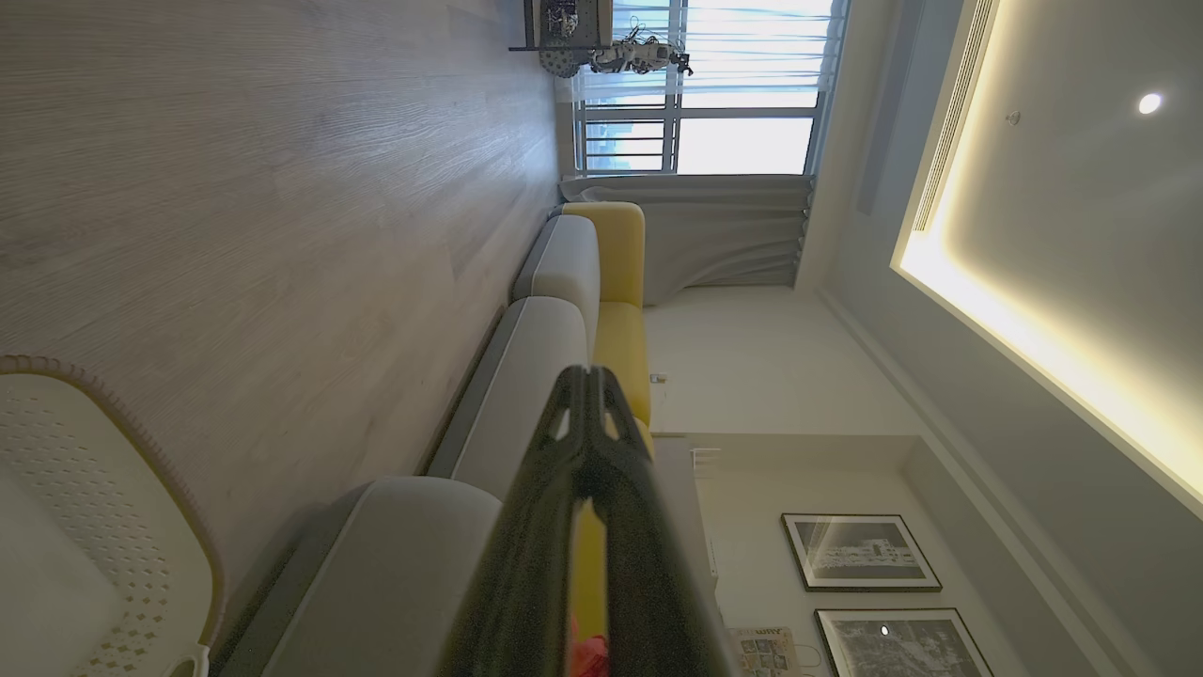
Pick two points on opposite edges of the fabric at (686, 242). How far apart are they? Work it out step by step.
Physical size ~ 90.3 cm
Opposite edges: (686, 176), (686, 286)
Size in pixels = 286 - 176 = 110 px
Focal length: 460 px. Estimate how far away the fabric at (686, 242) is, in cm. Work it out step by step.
Distance from the camera = focal length * physical size / size in pixels = 460 * 90.3 / 110 = 377.6 cm
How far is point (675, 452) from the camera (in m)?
2.392
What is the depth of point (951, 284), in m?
2.972
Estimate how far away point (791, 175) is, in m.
3.782
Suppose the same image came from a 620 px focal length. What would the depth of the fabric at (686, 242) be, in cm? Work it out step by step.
Distance from the camera = focal length * physical size / size in pixels = 620 * 90.3 / 110 = 509.0 cm
